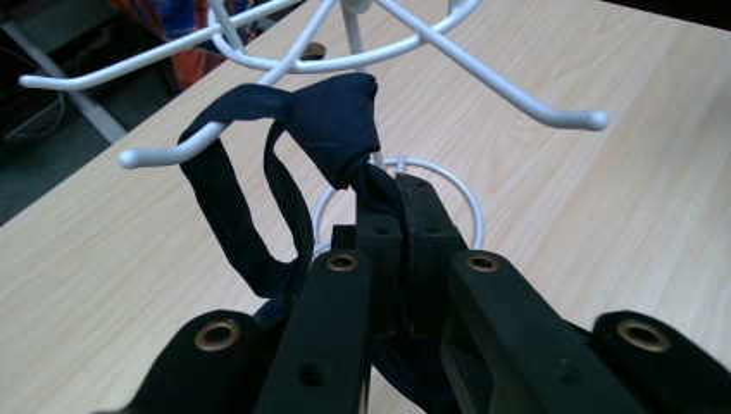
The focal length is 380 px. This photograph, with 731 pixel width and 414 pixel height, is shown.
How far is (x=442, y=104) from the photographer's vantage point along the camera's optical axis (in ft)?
1.219

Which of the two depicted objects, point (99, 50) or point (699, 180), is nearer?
point (699, 180)

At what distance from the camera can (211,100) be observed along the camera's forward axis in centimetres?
42.5

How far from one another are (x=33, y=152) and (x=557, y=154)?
1772mm

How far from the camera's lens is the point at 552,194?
0.995 ft

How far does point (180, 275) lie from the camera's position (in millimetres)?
309

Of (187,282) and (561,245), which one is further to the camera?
(187,282)

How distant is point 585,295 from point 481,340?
238mm

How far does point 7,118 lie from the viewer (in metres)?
1.449

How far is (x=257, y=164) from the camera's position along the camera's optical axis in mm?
362

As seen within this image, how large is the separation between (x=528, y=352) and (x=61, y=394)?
345 mm

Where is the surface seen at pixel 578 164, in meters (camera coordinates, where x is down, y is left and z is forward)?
(-0.036, -0.180, 0.315)

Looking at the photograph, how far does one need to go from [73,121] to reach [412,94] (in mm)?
1612

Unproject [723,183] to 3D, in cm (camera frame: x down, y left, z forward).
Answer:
(-1.8, -27.8, 28.9)

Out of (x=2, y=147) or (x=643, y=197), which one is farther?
(x=2, y=147)

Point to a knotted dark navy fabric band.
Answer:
(331, 130)

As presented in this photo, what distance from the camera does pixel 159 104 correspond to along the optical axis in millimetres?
1438

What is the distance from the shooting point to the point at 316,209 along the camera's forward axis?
0.320 meters
